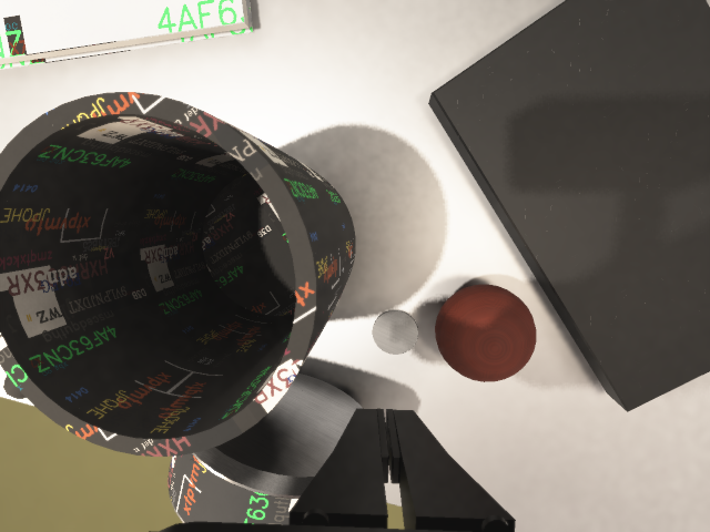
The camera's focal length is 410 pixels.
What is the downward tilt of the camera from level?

80°

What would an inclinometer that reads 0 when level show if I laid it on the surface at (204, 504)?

21°

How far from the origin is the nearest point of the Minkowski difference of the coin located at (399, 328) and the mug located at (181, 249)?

2.3 cm

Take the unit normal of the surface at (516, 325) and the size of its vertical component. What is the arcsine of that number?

54°

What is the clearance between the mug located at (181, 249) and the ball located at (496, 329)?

4.4 cm

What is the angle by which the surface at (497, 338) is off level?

10°

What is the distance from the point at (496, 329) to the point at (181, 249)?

14.3 cm

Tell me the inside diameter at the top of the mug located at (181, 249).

7.9 cm

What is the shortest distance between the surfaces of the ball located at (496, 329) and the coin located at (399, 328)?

1.3 cm

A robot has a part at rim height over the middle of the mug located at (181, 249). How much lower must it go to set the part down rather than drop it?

10.9 cm

